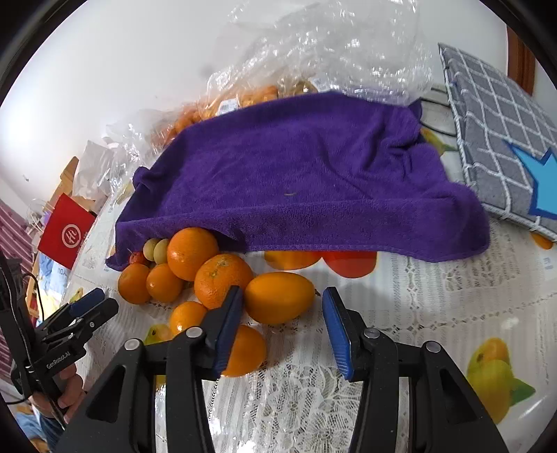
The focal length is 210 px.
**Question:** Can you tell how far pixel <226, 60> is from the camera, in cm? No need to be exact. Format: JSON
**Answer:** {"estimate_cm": 31}

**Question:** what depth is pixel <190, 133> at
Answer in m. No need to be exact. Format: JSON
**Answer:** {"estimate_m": 0.30}

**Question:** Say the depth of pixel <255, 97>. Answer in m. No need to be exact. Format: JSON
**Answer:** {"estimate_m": 0.31}

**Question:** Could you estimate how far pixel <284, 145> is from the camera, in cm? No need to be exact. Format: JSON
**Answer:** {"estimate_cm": 23}

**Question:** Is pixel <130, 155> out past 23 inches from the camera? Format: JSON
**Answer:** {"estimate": false}

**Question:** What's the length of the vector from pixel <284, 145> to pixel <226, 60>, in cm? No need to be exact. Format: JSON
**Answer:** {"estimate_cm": 29}

